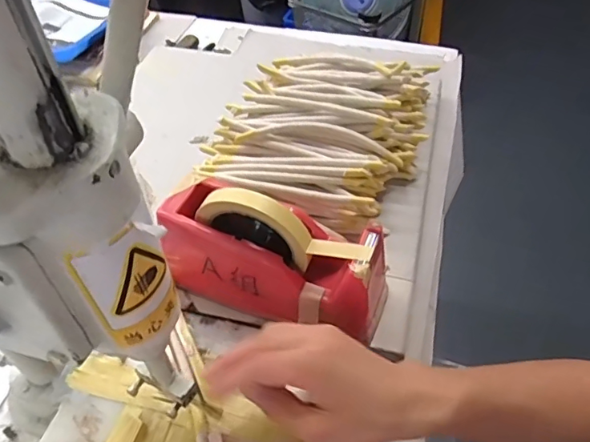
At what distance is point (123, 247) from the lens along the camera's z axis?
0.241 metres

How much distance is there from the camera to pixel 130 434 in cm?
39.7

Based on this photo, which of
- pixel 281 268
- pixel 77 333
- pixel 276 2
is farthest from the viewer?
pixel 276 2

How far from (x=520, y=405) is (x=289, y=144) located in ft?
1.097

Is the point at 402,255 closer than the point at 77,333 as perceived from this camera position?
No

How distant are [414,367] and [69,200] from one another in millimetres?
273

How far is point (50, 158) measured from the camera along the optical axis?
0.207 m

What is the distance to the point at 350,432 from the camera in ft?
1.091

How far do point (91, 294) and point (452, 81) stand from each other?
690 mm

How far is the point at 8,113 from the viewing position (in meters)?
0.191

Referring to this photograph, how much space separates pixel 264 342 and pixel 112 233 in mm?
165

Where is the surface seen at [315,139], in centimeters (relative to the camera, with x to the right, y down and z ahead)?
(2.3, -8.8, 54.9)

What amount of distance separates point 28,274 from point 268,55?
655 mm

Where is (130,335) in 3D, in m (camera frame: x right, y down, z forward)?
(-0.091, 0.064, 0.285)

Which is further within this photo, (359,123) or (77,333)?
(359,123)

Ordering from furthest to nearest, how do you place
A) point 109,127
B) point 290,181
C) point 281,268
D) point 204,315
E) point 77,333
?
point 290,181, point 204,315, point 281,268, point 77,333, point 109,127

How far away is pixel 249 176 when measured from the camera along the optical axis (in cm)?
53.6

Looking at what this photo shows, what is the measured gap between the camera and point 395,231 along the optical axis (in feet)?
1.727

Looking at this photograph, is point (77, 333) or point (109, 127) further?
point (77, 333)

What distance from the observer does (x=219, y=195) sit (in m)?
0.408

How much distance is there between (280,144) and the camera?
0.553 meters

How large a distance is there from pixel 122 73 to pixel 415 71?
0.435 meters

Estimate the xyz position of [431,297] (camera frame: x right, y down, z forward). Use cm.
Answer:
(15.2, 8.5, 55.7)
